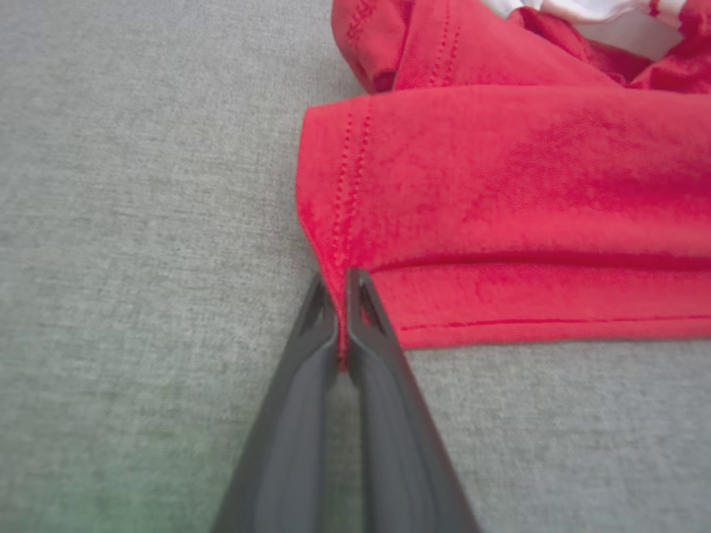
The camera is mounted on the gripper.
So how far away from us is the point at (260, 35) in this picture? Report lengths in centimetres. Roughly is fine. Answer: 15
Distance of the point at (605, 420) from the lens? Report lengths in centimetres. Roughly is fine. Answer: 9
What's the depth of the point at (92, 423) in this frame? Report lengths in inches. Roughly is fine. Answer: 3
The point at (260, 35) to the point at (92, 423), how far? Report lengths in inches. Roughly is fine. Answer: 6
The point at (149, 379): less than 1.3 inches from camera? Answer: No
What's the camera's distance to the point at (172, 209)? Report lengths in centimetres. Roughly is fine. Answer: 10
